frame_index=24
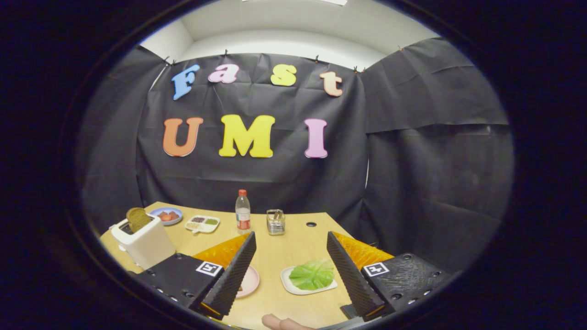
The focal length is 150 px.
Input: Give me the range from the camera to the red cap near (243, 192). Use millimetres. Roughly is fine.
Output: 561
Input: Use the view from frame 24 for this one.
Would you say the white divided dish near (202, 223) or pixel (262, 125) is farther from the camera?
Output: pixel (262, 125)
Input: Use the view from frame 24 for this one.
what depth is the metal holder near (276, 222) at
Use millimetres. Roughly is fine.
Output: 611
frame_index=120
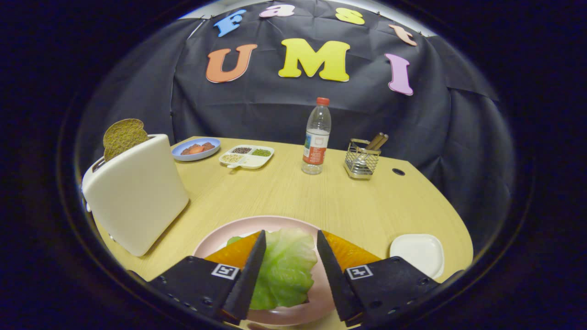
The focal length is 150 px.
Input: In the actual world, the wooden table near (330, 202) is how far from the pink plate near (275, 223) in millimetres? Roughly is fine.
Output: 152
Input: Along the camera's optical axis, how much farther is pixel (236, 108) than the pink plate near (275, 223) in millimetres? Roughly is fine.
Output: 459
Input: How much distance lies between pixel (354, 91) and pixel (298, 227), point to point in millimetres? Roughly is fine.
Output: 733
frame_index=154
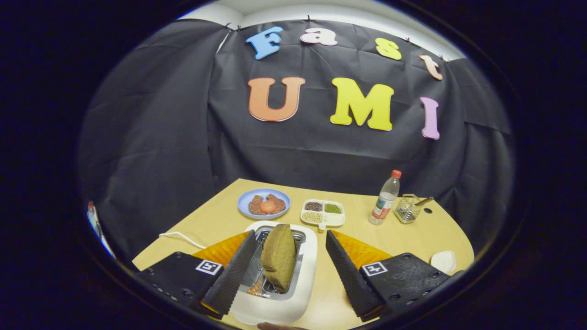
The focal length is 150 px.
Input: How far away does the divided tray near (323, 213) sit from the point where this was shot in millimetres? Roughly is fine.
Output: 513
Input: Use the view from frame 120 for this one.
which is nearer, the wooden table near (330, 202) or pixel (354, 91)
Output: wooden table near (330, 202)
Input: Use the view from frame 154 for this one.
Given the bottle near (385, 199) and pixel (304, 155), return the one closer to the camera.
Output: bottle near (385, 199)
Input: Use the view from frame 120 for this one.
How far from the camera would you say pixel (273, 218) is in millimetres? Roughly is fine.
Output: 217
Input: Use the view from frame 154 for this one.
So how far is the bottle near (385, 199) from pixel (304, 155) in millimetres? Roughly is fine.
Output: 480
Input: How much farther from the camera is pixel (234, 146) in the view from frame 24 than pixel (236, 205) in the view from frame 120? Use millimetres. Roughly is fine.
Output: 608
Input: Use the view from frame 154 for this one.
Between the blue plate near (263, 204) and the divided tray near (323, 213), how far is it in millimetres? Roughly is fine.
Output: 221
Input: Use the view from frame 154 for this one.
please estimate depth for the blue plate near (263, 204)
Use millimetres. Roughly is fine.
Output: 521
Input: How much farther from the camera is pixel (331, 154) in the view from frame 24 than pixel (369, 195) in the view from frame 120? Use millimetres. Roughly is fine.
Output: 691
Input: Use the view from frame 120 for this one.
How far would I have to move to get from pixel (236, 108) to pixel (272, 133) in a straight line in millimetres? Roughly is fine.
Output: 258
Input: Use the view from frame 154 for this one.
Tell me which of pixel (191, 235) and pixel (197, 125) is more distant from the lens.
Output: pixel (197, 125)
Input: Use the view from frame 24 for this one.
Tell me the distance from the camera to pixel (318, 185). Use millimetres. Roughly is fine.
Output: 1061
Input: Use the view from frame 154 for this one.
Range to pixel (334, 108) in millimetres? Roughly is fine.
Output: 698
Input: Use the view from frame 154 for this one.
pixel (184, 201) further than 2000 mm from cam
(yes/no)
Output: No
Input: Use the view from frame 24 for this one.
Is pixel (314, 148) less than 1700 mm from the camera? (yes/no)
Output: Yes
